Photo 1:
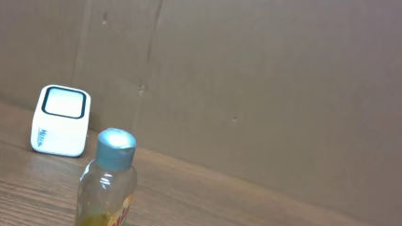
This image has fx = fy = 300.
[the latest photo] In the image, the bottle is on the left.
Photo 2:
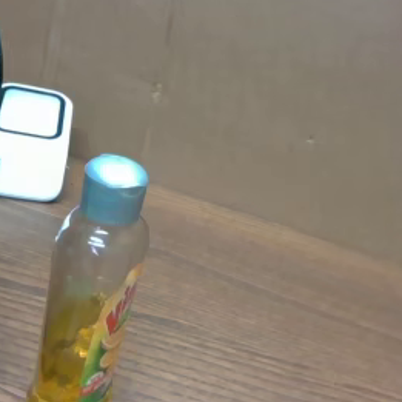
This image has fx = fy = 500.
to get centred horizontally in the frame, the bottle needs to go right.
